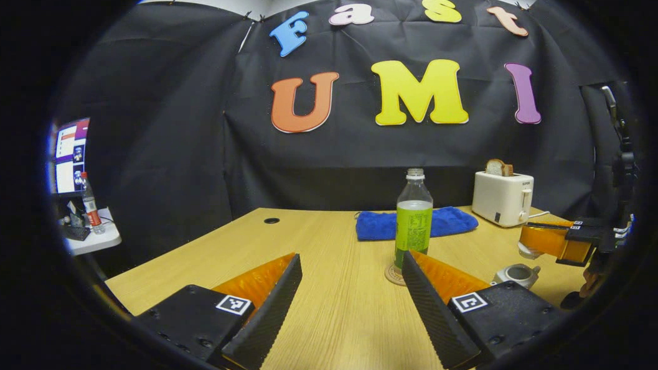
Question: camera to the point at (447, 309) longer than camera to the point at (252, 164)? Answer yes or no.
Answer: no

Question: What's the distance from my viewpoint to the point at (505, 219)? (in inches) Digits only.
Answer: 14.2

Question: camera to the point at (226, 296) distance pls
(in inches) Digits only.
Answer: 3.0

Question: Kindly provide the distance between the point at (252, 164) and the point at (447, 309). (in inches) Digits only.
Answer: 33.3

